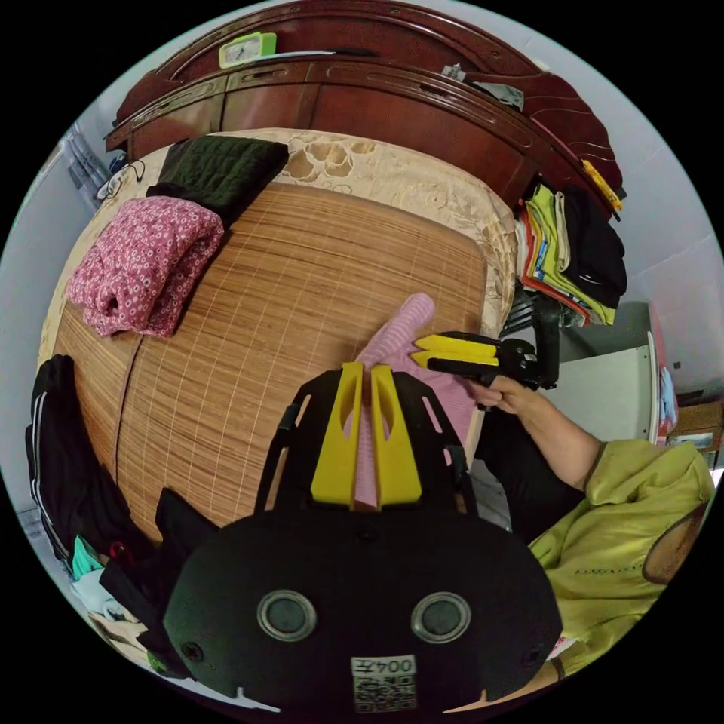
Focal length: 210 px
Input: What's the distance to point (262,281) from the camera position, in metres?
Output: The camera is 0.606 m from point (262,281).
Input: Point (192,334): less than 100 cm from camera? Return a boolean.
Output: True
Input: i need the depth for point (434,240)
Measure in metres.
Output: Depth: 0.726 m.
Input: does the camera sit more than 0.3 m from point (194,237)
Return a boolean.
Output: True
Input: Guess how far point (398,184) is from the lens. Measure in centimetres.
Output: It's roughly 71.2 cm from the lens.
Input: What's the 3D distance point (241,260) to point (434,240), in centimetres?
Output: Just about 72.3 cm.
